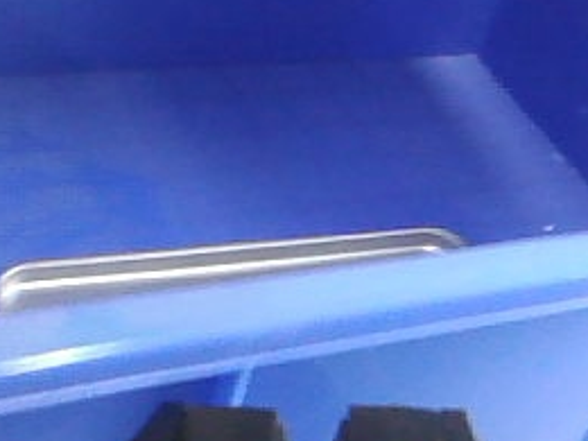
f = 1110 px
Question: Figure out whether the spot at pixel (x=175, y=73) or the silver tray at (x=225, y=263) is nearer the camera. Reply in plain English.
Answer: Should be the silver tray at (x=225, y=263).

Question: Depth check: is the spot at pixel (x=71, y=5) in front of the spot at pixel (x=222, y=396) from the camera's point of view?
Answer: no

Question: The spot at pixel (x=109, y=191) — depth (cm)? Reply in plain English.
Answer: The spot at pixel (x=109, y=191) sits about 54.0 cm away.

